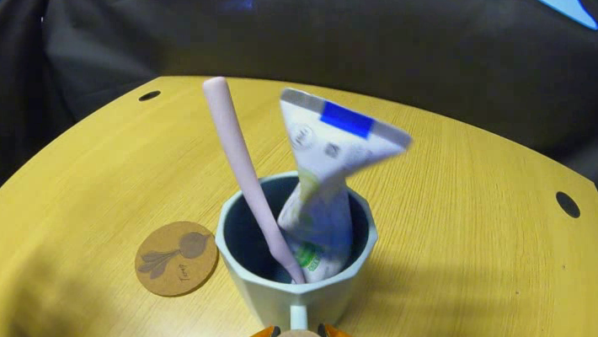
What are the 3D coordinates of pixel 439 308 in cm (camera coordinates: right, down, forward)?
(11.3, 11.9, 16.5)

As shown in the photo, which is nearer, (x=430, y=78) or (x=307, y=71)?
(x=430, y=78)

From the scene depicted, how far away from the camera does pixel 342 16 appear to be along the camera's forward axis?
389 mm

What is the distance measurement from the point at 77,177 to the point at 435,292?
504 millimetres

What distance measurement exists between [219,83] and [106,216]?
0.885 feet

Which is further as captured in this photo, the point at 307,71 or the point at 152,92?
the point at 152,92

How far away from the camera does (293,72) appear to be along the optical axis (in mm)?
505

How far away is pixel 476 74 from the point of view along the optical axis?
1.180ft

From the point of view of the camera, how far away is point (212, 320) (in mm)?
166

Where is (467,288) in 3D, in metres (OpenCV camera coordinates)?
(0.145, 0.107, 0.177)

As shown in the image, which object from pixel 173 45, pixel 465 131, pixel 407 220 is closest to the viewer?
pixel 407 220

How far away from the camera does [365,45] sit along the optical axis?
41.4 centimetres

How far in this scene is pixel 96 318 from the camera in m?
0.156

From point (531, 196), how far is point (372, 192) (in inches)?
9.33

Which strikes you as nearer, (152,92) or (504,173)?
(504,173)

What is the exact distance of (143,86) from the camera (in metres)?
0.646

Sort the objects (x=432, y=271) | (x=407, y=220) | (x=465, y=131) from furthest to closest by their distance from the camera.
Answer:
1. (x=465, y=131)
2. (x=407, y=220)
3. (x=432, y=271)

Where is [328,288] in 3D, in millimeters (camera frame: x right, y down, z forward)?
(12, 54, 98)

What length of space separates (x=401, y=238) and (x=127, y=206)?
0.298 m

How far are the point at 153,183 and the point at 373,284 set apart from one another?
0.905 ft

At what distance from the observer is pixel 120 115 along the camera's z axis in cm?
49.3

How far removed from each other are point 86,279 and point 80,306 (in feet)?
0.112

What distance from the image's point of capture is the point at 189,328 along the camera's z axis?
16.0 centimetres
